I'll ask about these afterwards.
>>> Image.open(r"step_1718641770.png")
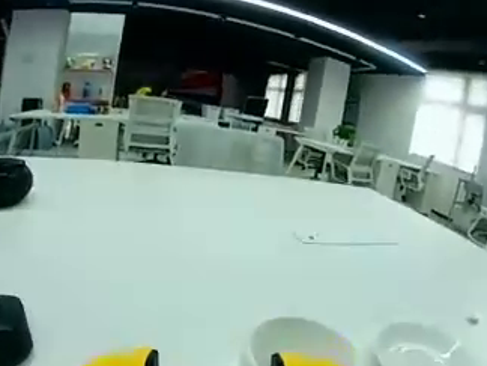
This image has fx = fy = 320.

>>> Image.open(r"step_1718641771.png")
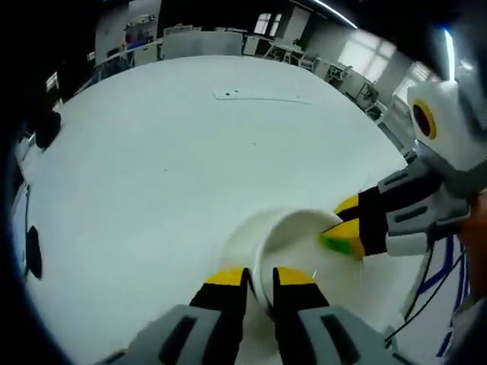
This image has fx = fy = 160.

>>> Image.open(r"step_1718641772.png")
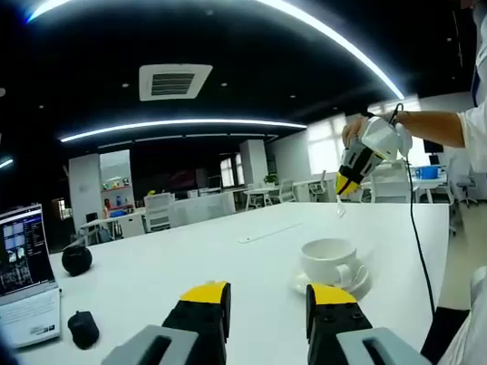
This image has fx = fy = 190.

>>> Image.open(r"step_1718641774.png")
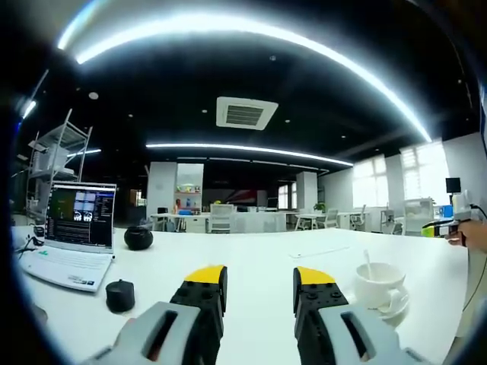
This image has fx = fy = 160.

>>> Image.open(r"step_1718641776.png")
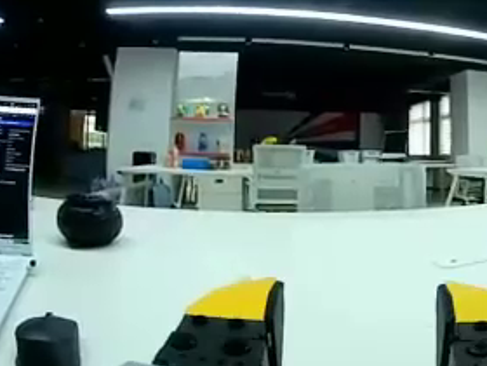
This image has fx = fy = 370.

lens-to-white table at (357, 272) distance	0.549 m
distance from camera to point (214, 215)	1.068 m
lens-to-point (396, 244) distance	0.699 m
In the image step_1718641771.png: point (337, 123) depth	0.429 m
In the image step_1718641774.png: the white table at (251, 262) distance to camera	0.508 m
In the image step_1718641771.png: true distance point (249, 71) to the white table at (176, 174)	0.575 m
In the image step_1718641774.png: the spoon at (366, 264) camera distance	0.231 m
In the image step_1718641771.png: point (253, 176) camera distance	0.234 m
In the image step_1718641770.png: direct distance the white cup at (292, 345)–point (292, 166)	4.694 m
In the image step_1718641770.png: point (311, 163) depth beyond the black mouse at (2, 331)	4.546 m
